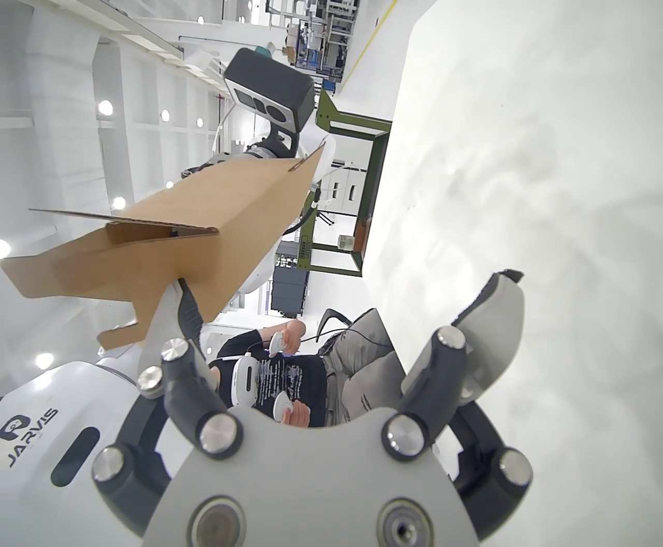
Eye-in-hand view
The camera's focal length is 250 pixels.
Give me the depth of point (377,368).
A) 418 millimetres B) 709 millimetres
B
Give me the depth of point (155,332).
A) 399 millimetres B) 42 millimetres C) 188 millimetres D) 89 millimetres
D
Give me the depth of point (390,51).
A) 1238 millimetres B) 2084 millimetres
B
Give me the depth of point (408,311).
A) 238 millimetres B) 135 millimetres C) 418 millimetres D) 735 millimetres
C
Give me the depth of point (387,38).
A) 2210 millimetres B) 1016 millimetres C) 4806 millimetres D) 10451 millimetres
A
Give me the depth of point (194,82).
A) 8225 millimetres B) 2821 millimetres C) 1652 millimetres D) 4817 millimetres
D
